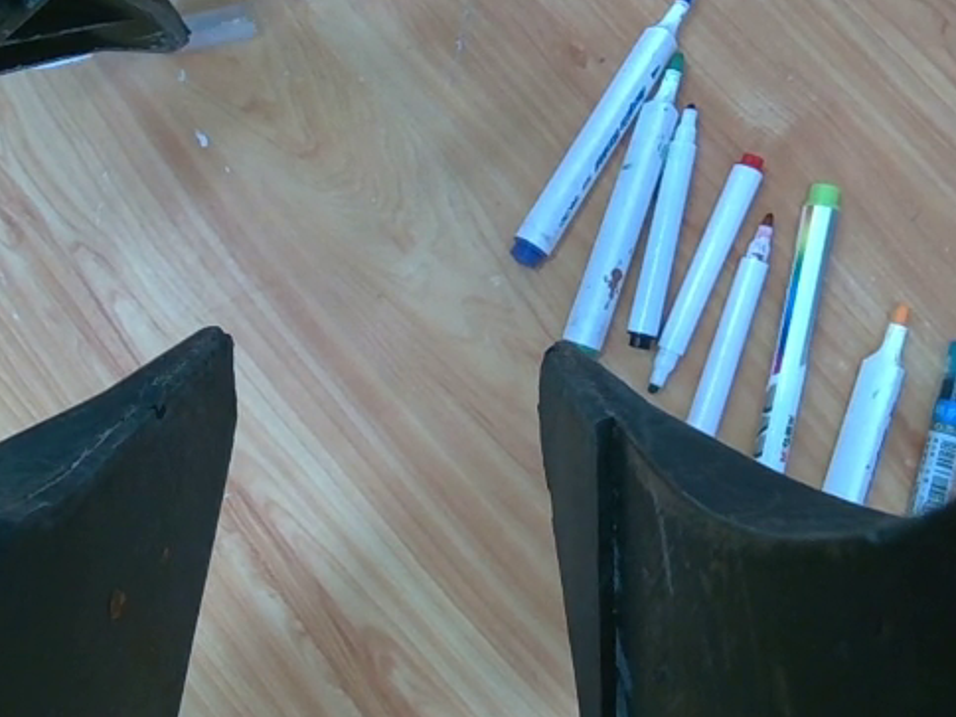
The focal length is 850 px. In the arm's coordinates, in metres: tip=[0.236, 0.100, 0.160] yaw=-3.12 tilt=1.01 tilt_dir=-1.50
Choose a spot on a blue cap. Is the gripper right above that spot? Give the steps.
Blue cap: at (522, 249)
Where the gripper would land: (446, 361)
Error right in the picture ≈ 0.027 m
Error up in the picture ≈ 0.037 m
Picture right, in the arm's axes = (cos(yaw), sin(yaw)) = (cos(-3.12), sin(-3.12)) = (-1.000, -0.022)
Picture up, in the arm's axes = (-sin(yaw), cos(yaw)) = (0.022, -1.000)
Move = error right × picture right + error up × picture up = 0.027 × (-1.000, -0.022) + 0.037 × (0.022, -1.000) = (-0.026, -0.038) m
New position = tip + move = (0.236, 0.100) + (-0.026, -0.038) = (0.210, 0.062) m
Length of the move = √((-0.026)² + (-0.038)²) = 0.046 m
Lined up (within 0.02 m)? 0.046 ≥ 0.02, so no
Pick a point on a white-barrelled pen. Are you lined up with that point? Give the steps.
White-barrelled pen: at (680, 155)
Where the gripper would land: (446, 361)
Error right in the picture ≈ 0.080 m
Error up in the picture ≈ 0.067 m
Picture right, in the arm's axes = (cos(yaw), sin(yaw)) = (cos(-3.12), sin(-3.12)) = (-1.000, -0.022)
Picture up, in the arm's axes = (-sin(yaw), cos(yaw)) = (0.022, -1.000)
Move = error right × picture right + error up × picture up = 0.080 × (-1.000, -0.022) + 0.067 × (0.022, -1.000) = (-0.079, -0.069) m
New position = tip + move = (0.236, 0.100) + (-0.079, -0.069) = (0.157, 0.031) m
Length of the move = √((-0.079)² + (-0.069)²) = 0.105 m
Lined up (within 0.02 m)? 0.105 ≥ 0.02, so no
